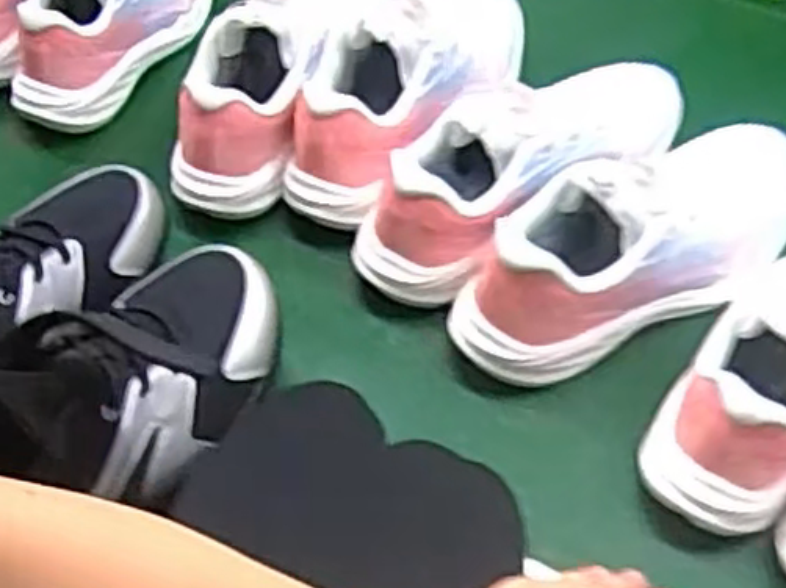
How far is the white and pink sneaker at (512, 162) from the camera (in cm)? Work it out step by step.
Opposite edges: (360, 280), (659, 65)
Physical span parallel to the image plane ~ 23.9 cm
Span in the image = sqrt((659 - 360)**2 + (280 - 65)**2) = 368 px
Focal length ~ 1080 px
Distance from the camera = focal length * physical span / span in the image = 1080 * 23.9 / 368 = 70.1 cm
